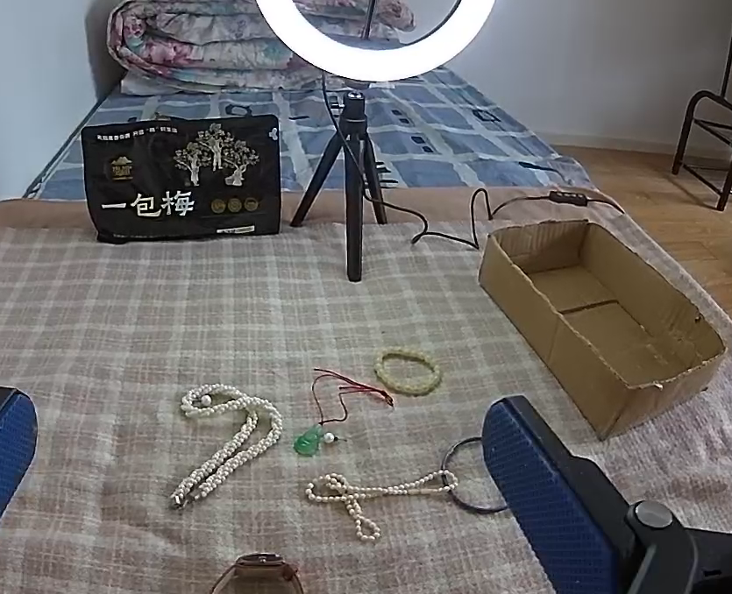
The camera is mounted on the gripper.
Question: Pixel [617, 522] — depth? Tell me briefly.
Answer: 75 mm.

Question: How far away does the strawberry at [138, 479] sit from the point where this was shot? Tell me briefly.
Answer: This image doesn't seem to have a strawberry in it.

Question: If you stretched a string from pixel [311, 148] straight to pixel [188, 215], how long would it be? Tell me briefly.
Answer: Roughly 395 mm.

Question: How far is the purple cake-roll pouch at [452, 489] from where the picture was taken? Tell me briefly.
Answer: I'd need a view that shows the purple cake-roll pouch, and this one doesn't.

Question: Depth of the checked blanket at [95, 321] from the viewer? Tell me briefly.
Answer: It's about 483 mm away.

